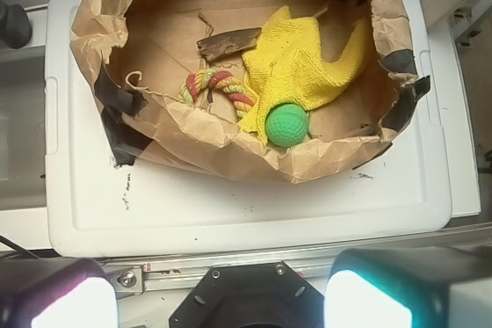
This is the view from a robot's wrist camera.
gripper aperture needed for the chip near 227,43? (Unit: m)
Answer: 0.021 m
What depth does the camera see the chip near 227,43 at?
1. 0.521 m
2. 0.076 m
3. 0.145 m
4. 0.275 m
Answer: 4
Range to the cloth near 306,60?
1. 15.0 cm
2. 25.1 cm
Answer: 2
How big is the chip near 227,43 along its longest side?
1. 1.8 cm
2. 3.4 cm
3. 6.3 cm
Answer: 3
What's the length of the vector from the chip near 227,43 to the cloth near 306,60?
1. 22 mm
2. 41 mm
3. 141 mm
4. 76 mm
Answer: 4
